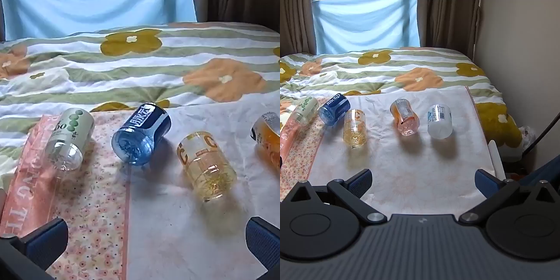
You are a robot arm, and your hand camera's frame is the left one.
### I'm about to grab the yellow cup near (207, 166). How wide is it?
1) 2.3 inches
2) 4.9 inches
1

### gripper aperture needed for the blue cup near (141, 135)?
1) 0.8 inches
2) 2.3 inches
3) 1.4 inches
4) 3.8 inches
2

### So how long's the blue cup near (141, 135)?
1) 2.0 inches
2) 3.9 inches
2

